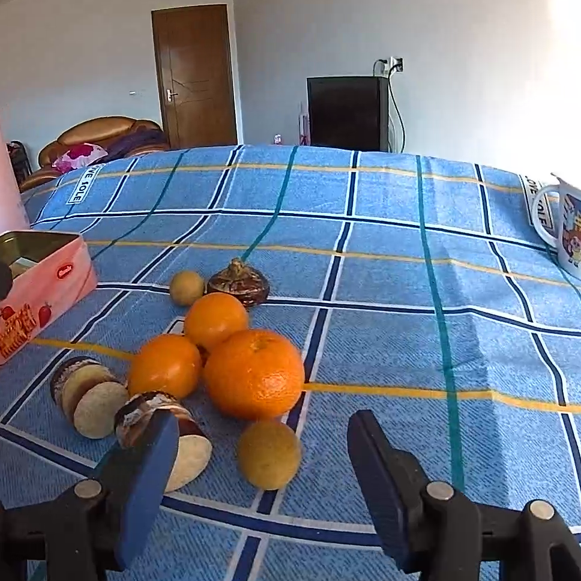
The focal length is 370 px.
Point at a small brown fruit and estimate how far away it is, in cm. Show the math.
Location: (269, 453)
Opposite edges: (236, 455), (301, 455)
Size in pixels = 301 - 236 = 65 px
Actual size ≈ 2.6 cm
Depth = focal length × actual size / size in pixels = 370 × 2.6 / 65 = 14.8 cm
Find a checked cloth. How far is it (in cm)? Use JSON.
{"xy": [466, 329], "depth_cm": 20.9}
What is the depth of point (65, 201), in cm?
48.6
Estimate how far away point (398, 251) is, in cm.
30.8
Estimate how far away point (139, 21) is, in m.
2.954
